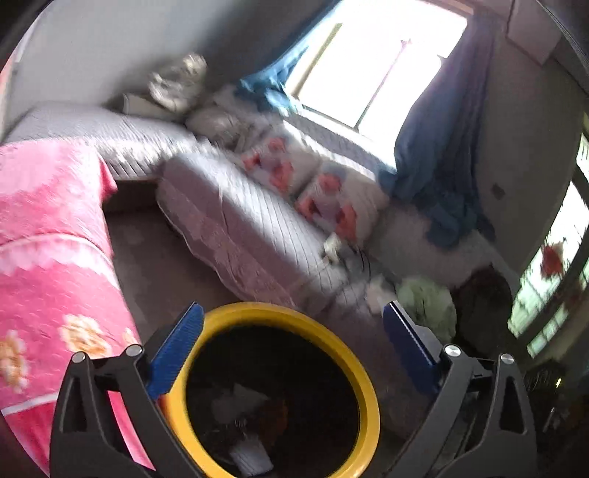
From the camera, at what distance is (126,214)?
98.8 centimetres

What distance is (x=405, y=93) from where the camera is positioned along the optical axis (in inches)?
53.51

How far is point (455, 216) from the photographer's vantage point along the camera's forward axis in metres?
0.957

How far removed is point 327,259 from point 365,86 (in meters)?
1.605

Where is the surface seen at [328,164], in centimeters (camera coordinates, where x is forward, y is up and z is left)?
(113.0, 38.6, -17.6)

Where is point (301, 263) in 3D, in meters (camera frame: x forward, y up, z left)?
(0.673, -0.075, -0.021)

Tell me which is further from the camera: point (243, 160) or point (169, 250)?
point (243, 160)

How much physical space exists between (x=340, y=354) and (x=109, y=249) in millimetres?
372

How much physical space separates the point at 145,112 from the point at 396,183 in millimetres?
1700

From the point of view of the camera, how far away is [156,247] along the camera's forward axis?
37.86 inches

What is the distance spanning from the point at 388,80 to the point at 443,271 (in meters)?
1.524

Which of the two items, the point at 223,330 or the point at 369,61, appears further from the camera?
the point at 369,61

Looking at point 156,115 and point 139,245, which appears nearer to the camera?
point 139,245

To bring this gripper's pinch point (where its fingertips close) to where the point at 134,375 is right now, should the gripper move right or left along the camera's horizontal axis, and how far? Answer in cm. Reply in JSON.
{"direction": "left", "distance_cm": 5.5}

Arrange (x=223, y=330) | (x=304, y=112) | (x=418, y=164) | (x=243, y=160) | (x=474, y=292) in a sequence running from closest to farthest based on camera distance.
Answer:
(x=223, y=330) < (x=474, y=292) < (x=418, y=164) < (x=243, y=160) < (x=304, y=112)

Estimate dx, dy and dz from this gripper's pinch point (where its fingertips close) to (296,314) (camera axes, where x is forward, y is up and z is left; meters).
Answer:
(0.188, -0.076, -0.004)

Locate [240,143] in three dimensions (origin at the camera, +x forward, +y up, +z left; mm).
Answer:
(1389, 639, 357)

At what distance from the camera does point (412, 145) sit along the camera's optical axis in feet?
3.312

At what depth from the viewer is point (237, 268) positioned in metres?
0.759

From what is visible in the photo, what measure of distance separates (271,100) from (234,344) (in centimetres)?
161.4

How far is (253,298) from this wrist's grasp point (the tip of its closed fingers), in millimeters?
638

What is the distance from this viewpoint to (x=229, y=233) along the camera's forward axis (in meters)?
0.769

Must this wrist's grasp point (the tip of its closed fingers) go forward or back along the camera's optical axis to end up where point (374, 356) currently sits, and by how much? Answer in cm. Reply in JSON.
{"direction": "forward", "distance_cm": 46.2}

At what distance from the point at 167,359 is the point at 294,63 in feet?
6.868

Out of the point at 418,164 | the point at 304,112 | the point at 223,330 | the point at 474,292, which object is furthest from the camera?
the point at 304,112

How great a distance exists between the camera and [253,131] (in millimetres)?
1417

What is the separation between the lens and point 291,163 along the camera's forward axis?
113.0cm
